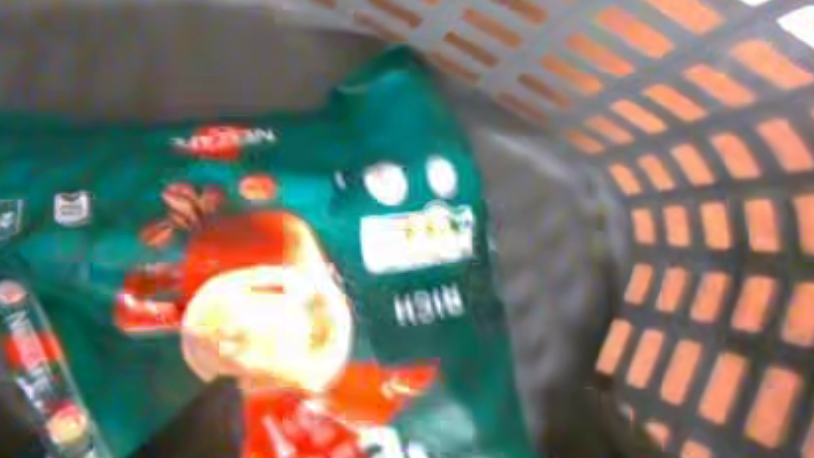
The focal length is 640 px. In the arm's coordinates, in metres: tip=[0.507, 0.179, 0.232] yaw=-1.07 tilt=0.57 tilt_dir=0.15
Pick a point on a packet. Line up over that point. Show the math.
Packet: pixel (253, 275)
Spot straight below the gripper: (331, 321)
Gap right in the image: about -0.024 m
Gap up in the image: about 0.014 m
Image right, in the arm's axes = (cos(yaw), sin(yaw)) = (cos(-1.07), sin(-1.07)) = (0.480, -0.877)
Image up, in the arm's axes = (-sin(yaw), cos(yaw)) = (0.877, 0.480)
Move = gap right * image right + gap up * image up = -0.024 * (0.480, -0.877) + 0.014 * (0.877, 0.480) = (0.001, 0.028) m
Target = tip + move = (0.507, 0.179) + (0.001, 0.028) = (0.508, 0.207) m
Length of the move = sqrt(0.001^2 + 0.028^2) = 0.028 m
Already lined up (within 0.02 m)? 0.028 >= 0.02, so no
